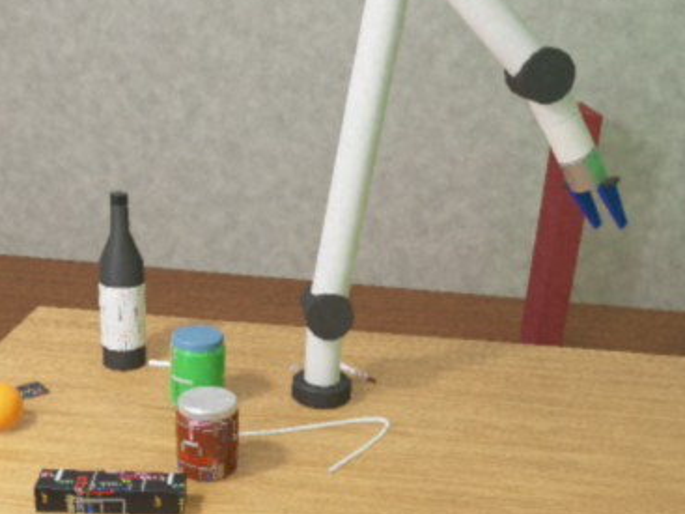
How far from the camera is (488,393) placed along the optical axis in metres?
1.507

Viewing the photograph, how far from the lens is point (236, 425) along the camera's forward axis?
116.7cm

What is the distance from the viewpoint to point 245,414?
136.9 cm

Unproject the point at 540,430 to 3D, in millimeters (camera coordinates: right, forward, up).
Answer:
(308, 1387, -272)

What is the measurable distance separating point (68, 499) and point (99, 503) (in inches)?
1.58

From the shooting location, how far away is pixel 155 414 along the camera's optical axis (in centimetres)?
134.7

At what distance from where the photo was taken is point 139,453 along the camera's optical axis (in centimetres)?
122.7

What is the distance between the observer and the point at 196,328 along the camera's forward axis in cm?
138.9

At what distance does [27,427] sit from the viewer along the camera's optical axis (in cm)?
127.6

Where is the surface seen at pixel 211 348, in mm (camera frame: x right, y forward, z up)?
(-200, 1339, -140)

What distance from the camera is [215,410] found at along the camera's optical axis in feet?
3.742

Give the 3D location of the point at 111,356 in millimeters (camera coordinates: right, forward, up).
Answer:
(-397, 1484, -169)

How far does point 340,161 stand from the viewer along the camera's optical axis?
1323 millimetres

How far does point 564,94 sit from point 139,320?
75.1cm
